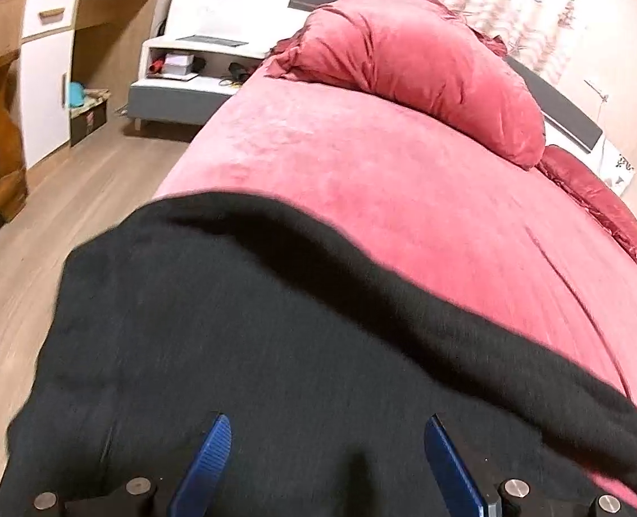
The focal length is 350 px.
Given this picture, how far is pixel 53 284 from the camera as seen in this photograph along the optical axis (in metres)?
0.703

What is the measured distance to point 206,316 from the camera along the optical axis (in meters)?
0.173

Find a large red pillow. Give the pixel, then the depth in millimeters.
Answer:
(419, 73), 816 millimeters

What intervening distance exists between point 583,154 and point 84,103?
2.707 meters

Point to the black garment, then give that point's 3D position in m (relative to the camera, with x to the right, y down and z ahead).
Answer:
(300, 353), at (-0.009, 0.048, 0.171)

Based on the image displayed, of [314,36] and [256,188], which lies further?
[314,36]

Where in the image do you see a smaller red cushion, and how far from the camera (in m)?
(593, 196), 1.057 m

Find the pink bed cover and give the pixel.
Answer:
(441,224)

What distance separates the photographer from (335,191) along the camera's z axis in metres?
0.372

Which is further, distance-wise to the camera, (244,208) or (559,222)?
(559,222)

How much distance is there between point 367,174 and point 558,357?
307 millimetres

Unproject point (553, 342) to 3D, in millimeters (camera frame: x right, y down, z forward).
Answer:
(244, 76, 291)

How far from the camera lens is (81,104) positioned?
3.926 ft

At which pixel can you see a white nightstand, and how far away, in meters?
(205, 62), 1.411 meters

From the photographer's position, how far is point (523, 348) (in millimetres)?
195

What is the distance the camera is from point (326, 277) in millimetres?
212

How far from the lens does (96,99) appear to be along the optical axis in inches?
50.90

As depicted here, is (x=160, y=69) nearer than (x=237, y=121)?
No

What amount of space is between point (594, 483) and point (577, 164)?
144.6 centimetres

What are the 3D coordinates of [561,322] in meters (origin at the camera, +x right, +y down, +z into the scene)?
(0.286, 0.062, 0.329)

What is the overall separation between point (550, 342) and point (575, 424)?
0.136 meters

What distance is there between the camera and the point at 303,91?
2.346 ft
